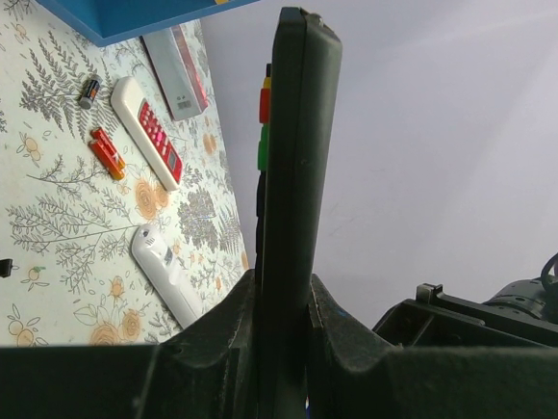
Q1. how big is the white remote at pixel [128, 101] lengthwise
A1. roughly 13.3 cm

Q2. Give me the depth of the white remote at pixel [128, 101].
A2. roughly 38.4 cm

